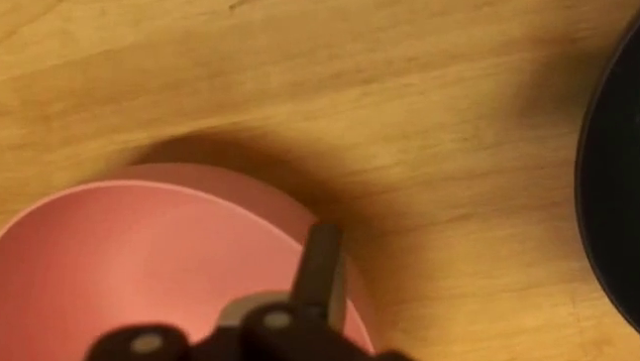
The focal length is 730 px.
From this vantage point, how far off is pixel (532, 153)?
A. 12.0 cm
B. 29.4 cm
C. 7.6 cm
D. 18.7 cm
B. 29.4 cm
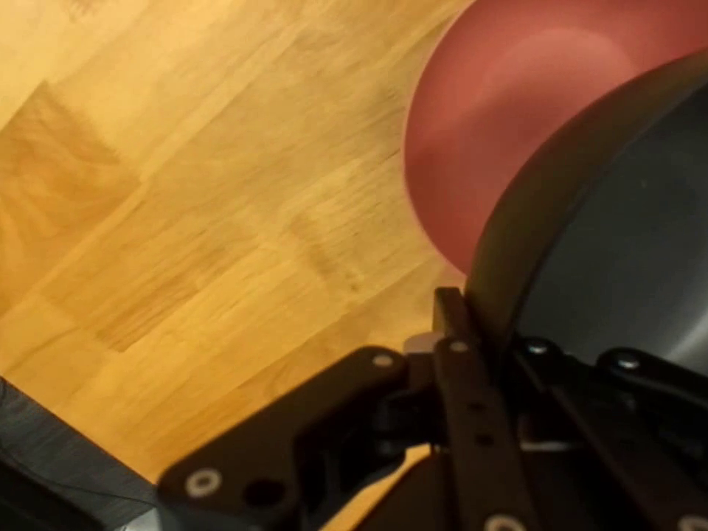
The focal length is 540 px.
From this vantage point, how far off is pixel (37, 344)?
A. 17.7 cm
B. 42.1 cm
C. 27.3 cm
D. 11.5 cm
B. 42.1 cm
